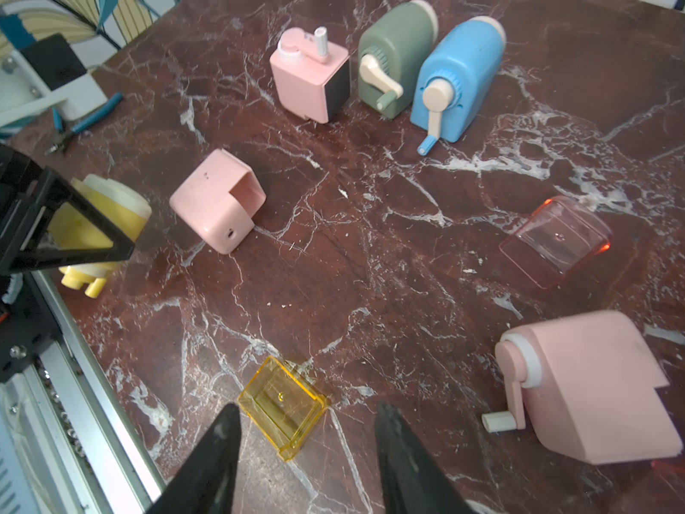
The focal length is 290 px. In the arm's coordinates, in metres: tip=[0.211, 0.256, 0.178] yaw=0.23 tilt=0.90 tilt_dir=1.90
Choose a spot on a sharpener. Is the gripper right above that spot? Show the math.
Sharpener: pixel (84, 231)
Where the gripper would land: (332, 404)
Offset right in the picture ≈ -0.193 m
Offset up in the picture ≈ 0.117 m
Picture right, in the arm's axes = (cos(yaw), sin(yaw)) = (cos(0.23), sin(0.23)) = (0.974, 0.228)
Picture up, in the arm's axes = (-sin(yaw), cos(yaw)) = (-0.228, 0.974)
Move = offset right · picture right + offset up · picture up = -0.193 · (0.974, 0.228) + 0.117 · (-0.228, 0.974) = (-0.215, 0.070) m
Target = tip + move = (0.211, 0.256) + (-0.215, 0.070) = (-0.004, 0.326) m
Length of the move = √((-0.215)² + 0.070²) = 0.226 m
Lined up (within 0.02 m)? 0.226 ≥ 0.02, so no
